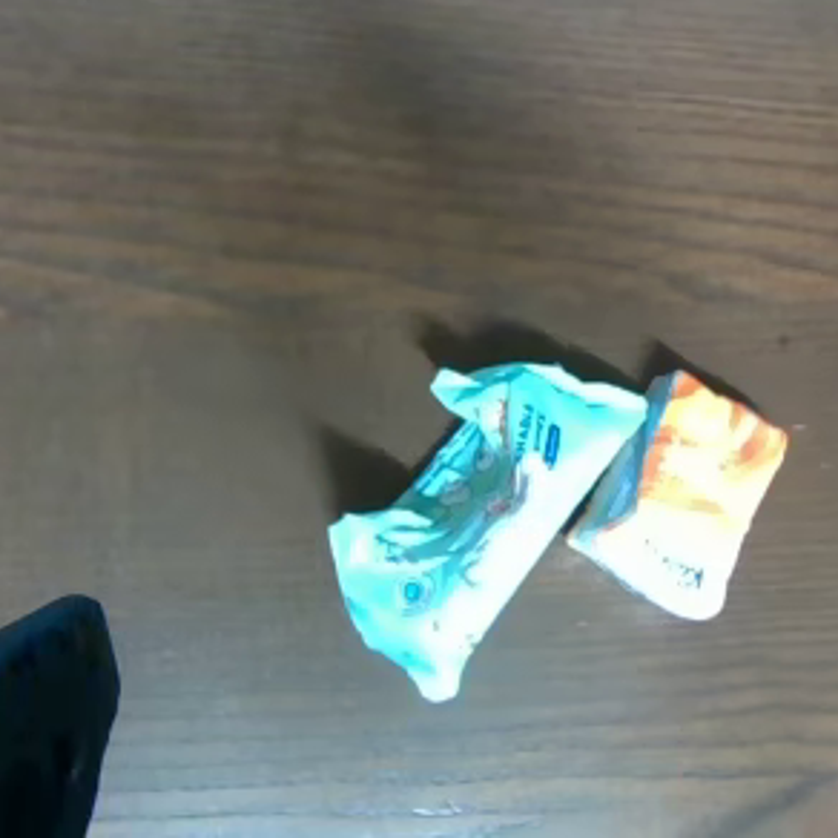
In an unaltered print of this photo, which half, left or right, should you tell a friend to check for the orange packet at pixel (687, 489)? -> Right.
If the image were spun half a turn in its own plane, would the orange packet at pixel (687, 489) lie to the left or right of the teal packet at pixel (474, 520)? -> Left.
